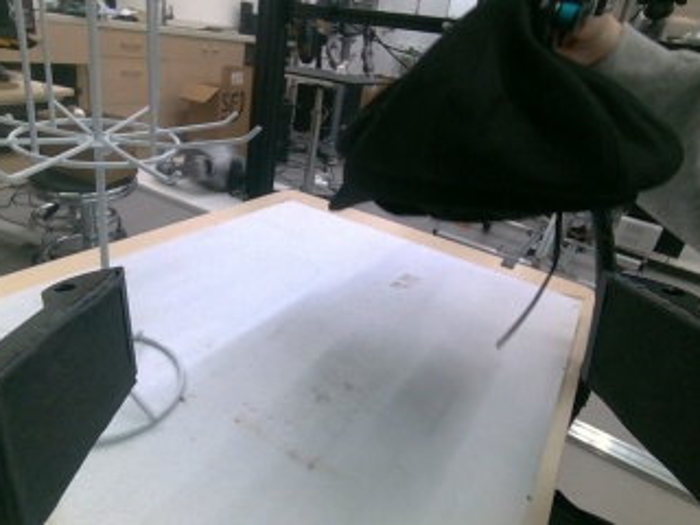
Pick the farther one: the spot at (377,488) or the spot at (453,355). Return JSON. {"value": "spot at (453,355)"}
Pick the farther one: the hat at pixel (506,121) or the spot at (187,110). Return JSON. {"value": "spot at (187,110)"}
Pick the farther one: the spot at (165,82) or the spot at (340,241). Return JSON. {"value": "spot at (165,82)"}
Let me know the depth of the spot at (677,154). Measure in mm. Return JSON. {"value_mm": 311}
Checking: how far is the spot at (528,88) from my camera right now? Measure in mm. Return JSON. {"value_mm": 294}
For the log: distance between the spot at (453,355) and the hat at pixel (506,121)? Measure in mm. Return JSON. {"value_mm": 288}
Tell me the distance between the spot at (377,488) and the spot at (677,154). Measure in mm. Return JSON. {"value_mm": 294}
